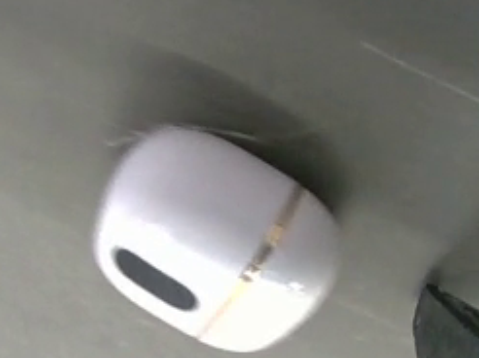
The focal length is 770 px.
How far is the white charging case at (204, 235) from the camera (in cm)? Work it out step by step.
Physical span ≈ 4.3 cm
Endpoints: (111, 180), (318, 304)
Span in pixels = √((318 − 111)² + (304 − 180)²) = 241 px
Depth = focal length × physical span ÷ span in pixels = 770 × 4.3 ÷ 241 = 13.7 cm
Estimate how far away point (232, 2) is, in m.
0.11
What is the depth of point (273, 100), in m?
0.13
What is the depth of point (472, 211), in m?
0.12
